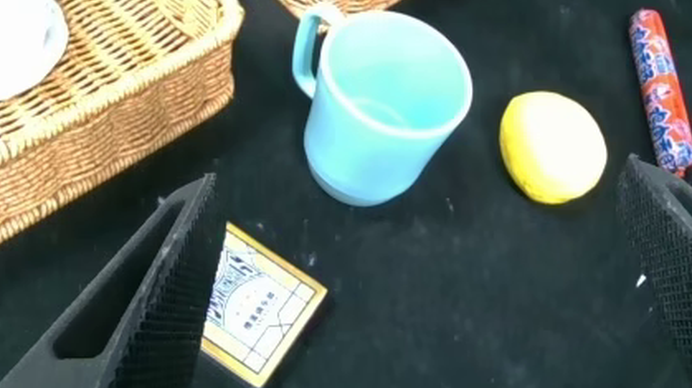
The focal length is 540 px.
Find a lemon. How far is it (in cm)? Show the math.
Pixel: (555, 152)
Edge pixels: (526, 94), (577, 197)
Size in pixels = sqrt((577 - 526)**2 + (197 - 94)**2) = 115 px
Physical size ~ 7.6 cm
Depth = focal length * physical size / size in pixels = 540 * 7.6 / 115 = 35.7 cm
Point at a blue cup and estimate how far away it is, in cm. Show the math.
Pixel: (390, 89)
Edge pixels: (365, 204), (390, 11)
Size in pixels = sqrt((390 - 365)**2 + (204 - 11)**2) = 195 px
Physical size ~ 11.0 cm
Depth = focal length * physical size / size in pixels = 540 * 11.0 / 195 = 30.5 cm
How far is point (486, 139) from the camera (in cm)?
38.7
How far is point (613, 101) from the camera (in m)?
0.441
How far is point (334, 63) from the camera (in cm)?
28.2
